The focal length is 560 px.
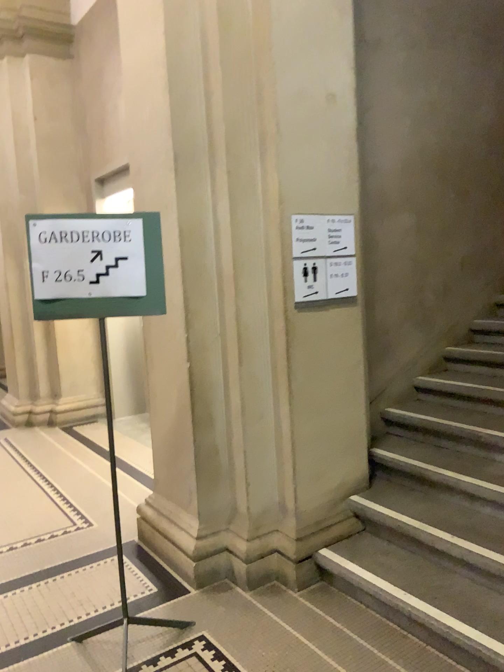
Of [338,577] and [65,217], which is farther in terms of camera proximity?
[338,577]

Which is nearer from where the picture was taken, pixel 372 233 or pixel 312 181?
pixel 312 181

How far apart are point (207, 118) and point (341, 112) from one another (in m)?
0.68

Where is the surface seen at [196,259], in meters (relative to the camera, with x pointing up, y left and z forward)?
(0.37, 0.28, 2.79)

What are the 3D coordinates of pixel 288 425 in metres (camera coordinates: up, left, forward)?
(-0.46, -0.18, 2.83)

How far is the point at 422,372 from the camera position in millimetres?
3854

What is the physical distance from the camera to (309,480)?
2.86 m

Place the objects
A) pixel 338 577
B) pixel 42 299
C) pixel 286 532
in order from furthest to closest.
1. pixel 286 532
2. pixel 338 577
3. pixel 42 299

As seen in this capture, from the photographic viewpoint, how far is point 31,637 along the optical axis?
2.47m

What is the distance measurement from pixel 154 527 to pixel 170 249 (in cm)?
156

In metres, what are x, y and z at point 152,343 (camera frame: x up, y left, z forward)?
(-0.05, 0.55, 3.08)

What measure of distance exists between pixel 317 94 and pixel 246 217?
0.70 m

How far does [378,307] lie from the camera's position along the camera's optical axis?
3.56 metres

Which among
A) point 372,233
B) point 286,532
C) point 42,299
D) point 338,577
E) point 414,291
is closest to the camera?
point 42,299

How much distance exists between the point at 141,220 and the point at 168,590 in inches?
71.6

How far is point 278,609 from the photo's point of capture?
2590mm

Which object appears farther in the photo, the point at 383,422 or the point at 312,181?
the point at 383,422

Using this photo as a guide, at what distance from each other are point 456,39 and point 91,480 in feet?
13.5

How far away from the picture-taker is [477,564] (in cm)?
242

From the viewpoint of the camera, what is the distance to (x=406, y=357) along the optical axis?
3.78 metres

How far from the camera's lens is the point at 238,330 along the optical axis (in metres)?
2.81

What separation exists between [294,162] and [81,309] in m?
1.25

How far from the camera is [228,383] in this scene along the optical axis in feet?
9.37
